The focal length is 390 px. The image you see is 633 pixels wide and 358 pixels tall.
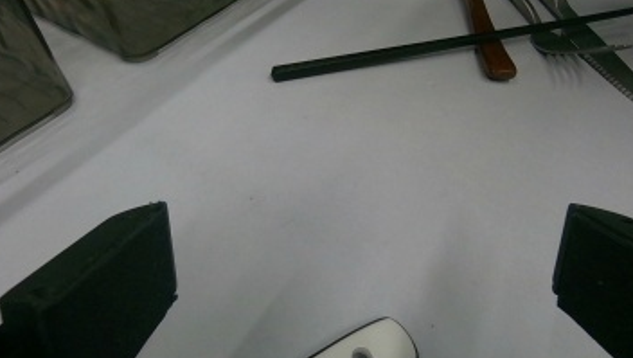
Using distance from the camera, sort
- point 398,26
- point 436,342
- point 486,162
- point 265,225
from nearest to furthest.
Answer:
point 436,342, point 265,225, point 486,162, point 398,26

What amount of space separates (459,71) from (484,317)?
0.14 m

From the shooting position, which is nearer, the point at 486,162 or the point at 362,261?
the point at 362,261

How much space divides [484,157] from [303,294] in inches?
4.17

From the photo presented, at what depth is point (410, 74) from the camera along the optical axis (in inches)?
8.39

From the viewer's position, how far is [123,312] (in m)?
0.07

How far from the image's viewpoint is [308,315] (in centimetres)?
12.8

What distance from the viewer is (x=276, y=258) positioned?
14.1cm

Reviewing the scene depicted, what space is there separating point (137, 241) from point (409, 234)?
105mm

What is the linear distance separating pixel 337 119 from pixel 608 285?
0.447 ft

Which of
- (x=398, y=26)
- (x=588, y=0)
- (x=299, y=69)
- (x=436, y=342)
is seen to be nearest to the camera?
(x=436, y=342)

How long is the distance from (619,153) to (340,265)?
0.500 feet

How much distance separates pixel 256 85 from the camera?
0.655 ft

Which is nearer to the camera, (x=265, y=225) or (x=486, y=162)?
(x=265, y=225)

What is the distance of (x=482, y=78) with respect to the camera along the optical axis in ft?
0.70

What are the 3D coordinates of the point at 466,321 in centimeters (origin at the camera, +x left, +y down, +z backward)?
(-5.1, 4.8, -13.0)

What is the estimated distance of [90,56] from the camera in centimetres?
20.6

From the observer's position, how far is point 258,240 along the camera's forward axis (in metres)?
0.14

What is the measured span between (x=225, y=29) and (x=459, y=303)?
0.623 ft

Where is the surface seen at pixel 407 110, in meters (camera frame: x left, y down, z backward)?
(-0.045, -0.034, -0.194)

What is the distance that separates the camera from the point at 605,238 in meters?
0.07

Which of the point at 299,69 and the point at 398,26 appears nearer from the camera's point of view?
the point at 299,69

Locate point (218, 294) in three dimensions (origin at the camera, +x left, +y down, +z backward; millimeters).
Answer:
(33, 39, -131)
